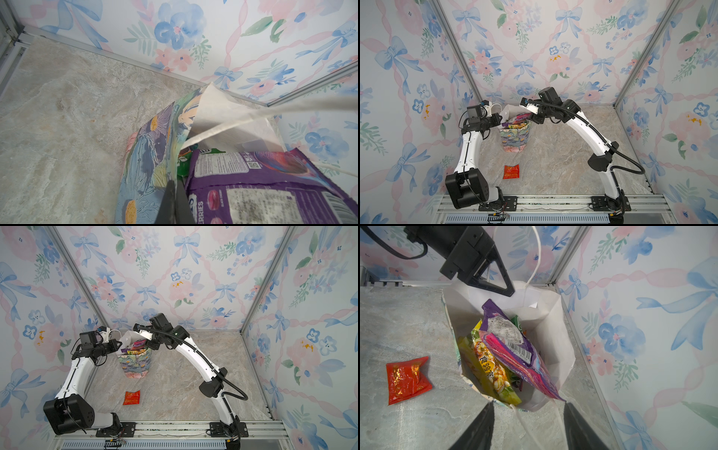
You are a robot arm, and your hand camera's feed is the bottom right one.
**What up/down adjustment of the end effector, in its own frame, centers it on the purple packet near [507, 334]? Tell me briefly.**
Roughly 1.3 centimeters up.

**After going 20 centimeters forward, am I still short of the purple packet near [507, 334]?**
no

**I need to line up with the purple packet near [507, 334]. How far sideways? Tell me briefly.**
Approximately 2.8 centimeters left.

